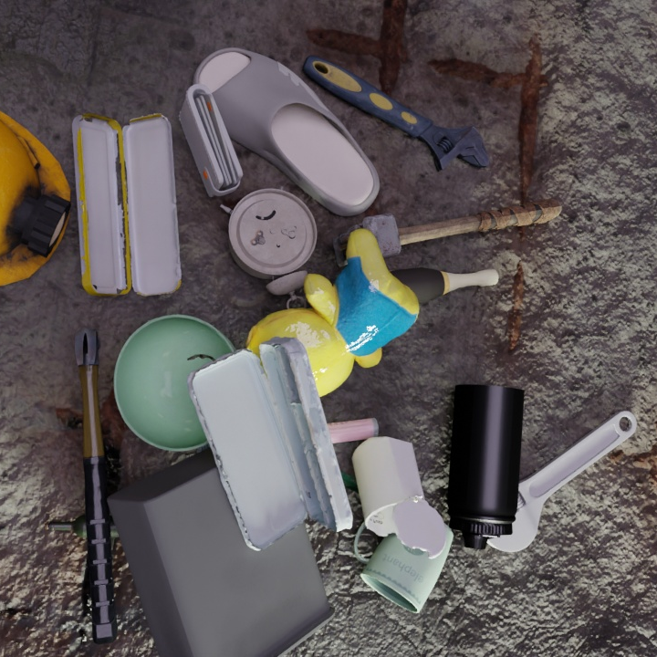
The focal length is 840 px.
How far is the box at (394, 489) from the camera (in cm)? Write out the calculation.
Edge pixels: (380, 436), (431, 558)
Physical span parallel to the image plane ≈ 15.3 cm
Span in pixels = sqrt((431 - 380)^2 + (558 - 436)^2) = 132 px
Depth = focal length * physical span / span in pixels = 840 * 15.3 / 132 = 97.4 cm
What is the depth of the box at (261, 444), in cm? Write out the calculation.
Edge pixels: (277, 338), (335, 531)
Physical span parallel to the image plane ≈ 20.6 cm
Span in pixels = sqrt((335 - 277)^2 + (531 - 338)^2) = 202 px
Depth = focal length * physical span / span in pixels = 840 * 20.6 / 202 = 85.7 cm
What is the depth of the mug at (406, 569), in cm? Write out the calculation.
Edge pixels: (444, 525), (400, 606)
Physical span parallel to the image plane ≈ 11.3 cm
Span in pixels = sqrt((444 - 400)^2 + (606 - 525)^2) = 92 px
Depth = focal length * physical span / span in pixels = 840 * 11.3 / 92 = 103.2 cm
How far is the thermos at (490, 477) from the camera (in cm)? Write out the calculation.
Edge pixels: (488, 384), (480, 549)
Physical span parallel to the image plane ≈ 20.4 cm
Span in pixels = sqrt((488 - 480)^2 + (549 - 384)^2) = 165 px
Depth = focal length * physical span / span in pixels = 840 * 20.4 / 165 = 103.9 cm
